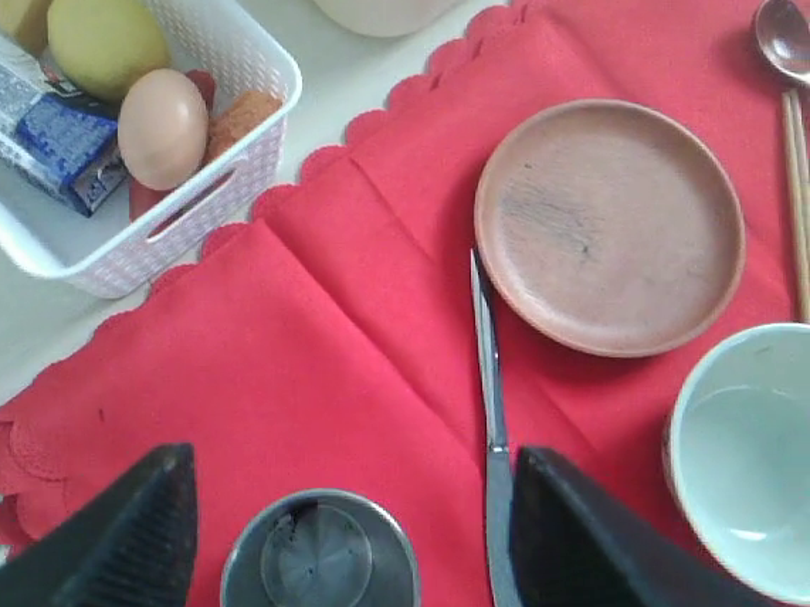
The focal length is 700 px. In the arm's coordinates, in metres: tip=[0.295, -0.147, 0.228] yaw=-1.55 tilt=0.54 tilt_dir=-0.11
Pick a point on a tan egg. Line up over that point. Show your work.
Tan egg: at (162, 134)
Spot straight below the gripper: (317, 454)
Error right in the image ≈ -0.075 m
Error up in the image ≈ 0.146 m
Image right, in the arm's axes = (cos(yaw), sin(yaw)) = (cos(-1.55), sin(-1.55)) = (0.021, -1.000)
Image up, in the arm's axes = (-sin(yaw), cos(yaw)) = (1.000, 0.021)
Move = error right × image right + error up × image up = -0.075 × (0.021, -1.000) + 0.146 × (1.000, 0.021) = (0.144, 0.078) m
New position = tip + move = (0.295, -0.147) + (0.144, 0.078) = (0.439, -0.069) m
Distance to move = √(0.144² + 0.078²) = 0.164 m
Already lined up (within 0.02 m)? 0.164 ≥ 0.02, so no
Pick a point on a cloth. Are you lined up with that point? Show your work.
Cloth: at (307, 353)
Spot straight below the gripper: (317, 454)
Error right in the image ≈ -0.007 m
Error up in the image ≈ 0.051 m
Image right, in the arm's axes = (cos(yaw), sin(yaw)) = (cos(-1.55), sin(-1.55)) = (0.021, -1.000)
Image up, in the arm's axes = (-sin(yaw), cos(yaw)) = (1.000, 0.021)
Move = error right × image right + error up × image up = -0.007 × (0.021, -1.000) + 0.051 × (1.000, 0.021) = (0.051, 0.008) m
New position = tip + move = (0.295, -0.147) + (0.051, 0.008) = (0.346, -0.139) m
Distance to move = √(0.051² + 0.008²) = 0.052 m
Lined up (within 0.02 m)? 0.052 ≥ 0.02, so no
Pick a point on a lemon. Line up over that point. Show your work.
Lemon: at (108, 43)
Spot straight below the gripper: (317, 454)
Error right in the image ≈ -0.107 m
Error up in the image ≈ 0.198 m
Image right, in the arm's axes = (cos(yaw), sin(yaw)) = (cos(-1.55), sin(-1.55)) = (0.021, -1.000)
Image up, in the arm's axes = (-sin(yaw), cos(yaw)) = (1.000, 0.021)
Move = error right × image right + error up × image up = -0.107 × (0.021, -1.000) + 0.198 × (1.000, 0.021) = (0.196, 0.111) m
New position = tip + move = (0.295, -0.147) + (0.196, 0.111) = (0.491, -0.036) m
Distance to move = √(0.196² + 0.111²) = 0.225 m
Already lined up (within 0.02 m)? 0.225 ≥ 0.02, so no
